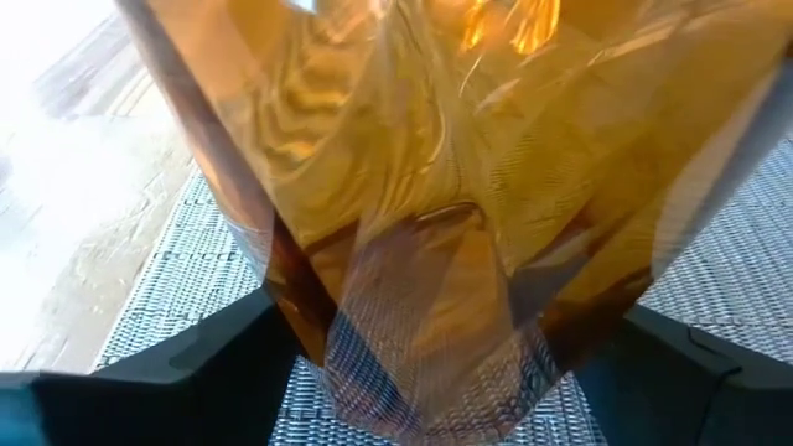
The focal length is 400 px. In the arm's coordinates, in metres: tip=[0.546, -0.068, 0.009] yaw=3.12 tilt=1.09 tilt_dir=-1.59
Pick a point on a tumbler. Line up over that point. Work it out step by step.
Tumbler: at (459, 197)
Where the gripper would land: (436, 296)
Error right in the image ≈ -0.001 m
Error up in the image ≈ -0.016 m (measured parallel to the ground, though from here the point appears above the landing spot)
Image right, in the arm's axes = (cos(yaw), sin(yaw)) = (cos(3.12), sin(3.12)) = (-1.000, 0.022)
Image up, in the arm's axes = (-sin(yaw), cos(yaw)) = (-0.022, -1.000)
Move = error right × image right + error up × image up = -0.001 × (-1.000, 0.022) + (-0.016) × (-0.022, -1.000) = (0.001, 0.016) m
New position = tip + move = (0.546, -0.068) + (0.001, 0.016) = (0.547, -0.052) m
Distance to move = √(0.001² + 0.016²) = 0.016 m
Lined up before moving (within 0.02 m)? 0.016 < 0.02, so yes
